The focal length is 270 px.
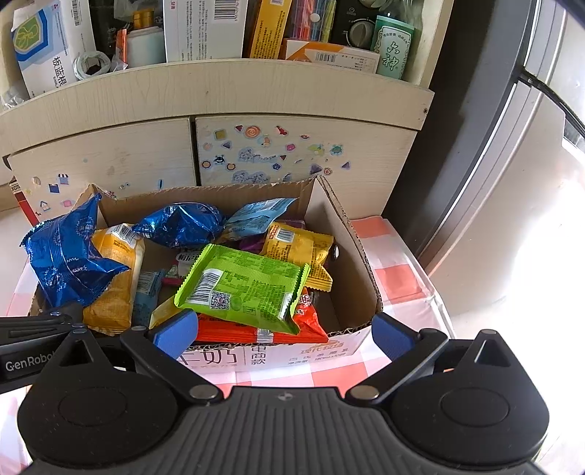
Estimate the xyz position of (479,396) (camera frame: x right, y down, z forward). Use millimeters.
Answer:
(46, 35, 45)

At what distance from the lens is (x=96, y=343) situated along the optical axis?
68 mm

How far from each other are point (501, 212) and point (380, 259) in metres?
0.192

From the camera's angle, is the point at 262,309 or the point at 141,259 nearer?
the point at 262,309

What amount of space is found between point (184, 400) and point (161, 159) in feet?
0.900

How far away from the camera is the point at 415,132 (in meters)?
0.291

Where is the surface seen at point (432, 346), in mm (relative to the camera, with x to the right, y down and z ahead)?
(48, 31, 75)

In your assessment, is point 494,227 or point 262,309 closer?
point 262,309

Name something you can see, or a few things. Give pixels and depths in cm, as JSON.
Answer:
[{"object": "big blue foil bag", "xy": [69, 263], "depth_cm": 15.0}, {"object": "cream cabinet", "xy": [292, 145], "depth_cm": 28.7}, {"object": "green pack", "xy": [245, 288], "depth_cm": 17.5}, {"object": "smaller blue bag", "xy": [179, 225], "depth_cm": 25.2}, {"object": "red pack", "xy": [311, 325], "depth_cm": 18.0}, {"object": "cardboard box", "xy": [347, 249], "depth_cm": 25.3}]

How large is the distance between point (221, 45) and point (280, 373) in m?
0.308

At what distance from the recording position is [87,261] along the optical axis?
0.519 feet

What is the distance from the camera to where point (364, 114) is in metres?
0.267

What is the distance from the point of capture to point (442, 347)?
0.243ft

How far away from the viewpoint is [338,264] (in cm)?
27.0

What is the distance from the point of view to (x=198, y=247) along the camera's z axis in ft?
0.933

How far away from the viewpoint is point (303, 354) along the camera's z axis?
0.693 feet

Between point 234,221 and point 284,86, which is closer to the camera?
point 284,86

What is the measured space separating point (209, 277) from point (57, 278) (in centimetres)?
12.0
